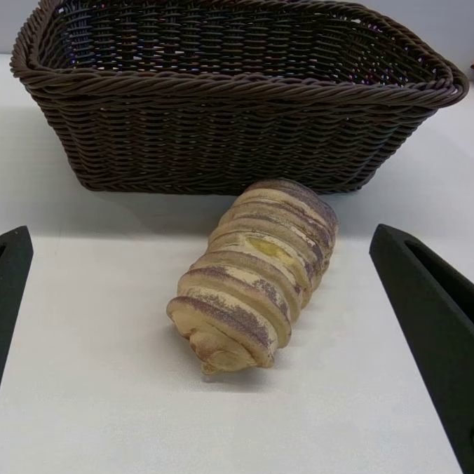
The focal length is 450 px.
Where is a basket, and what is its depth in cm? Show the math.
Pixel: (205, 95)
Opposite edges: (33, 97), (463, 97)
Apparent span = 463 - 33 = 430 px
Actual span ≈ 26.5 cm
Distance = focal length · actual span / apparent span = 450 · 26.5 / 430 = 27.7 cm
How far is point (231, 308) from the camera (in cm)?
21.8
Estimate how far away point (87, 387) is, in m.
0.224
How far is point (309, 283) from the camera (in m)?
0.253
